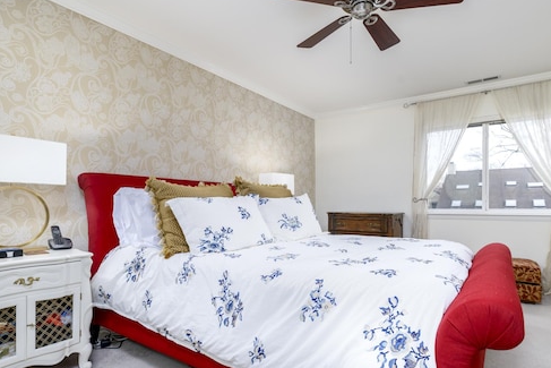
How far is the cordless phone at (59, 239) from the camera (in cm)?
202.3
